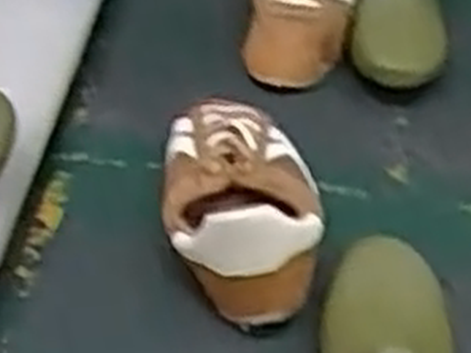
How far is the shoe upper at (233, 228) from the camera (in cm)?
84.0
